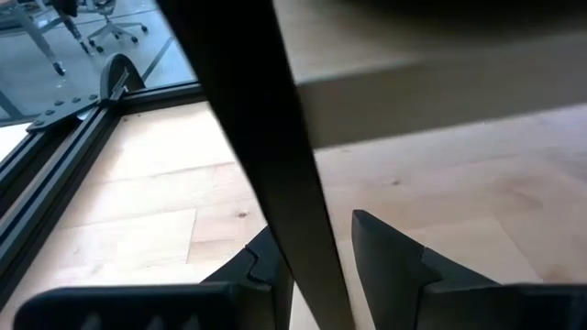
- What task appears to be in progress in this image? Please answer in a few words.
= Possibly gripping a dark upright bar
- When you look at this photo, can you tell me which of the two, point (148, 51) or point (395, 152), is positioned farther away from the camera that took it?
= point (148, 51)
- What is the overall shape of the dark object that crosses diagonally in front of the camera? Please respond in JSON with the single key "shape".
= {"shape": "long straight bar"}
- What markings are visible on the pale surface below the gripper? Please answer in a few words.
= Wood grain with knots and seams
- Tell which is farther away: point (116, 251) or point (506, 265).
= point (116, 251)
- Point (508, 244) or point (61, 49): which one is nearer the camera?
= point (508, 244)
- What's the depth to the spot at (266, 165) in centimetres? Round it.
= 5
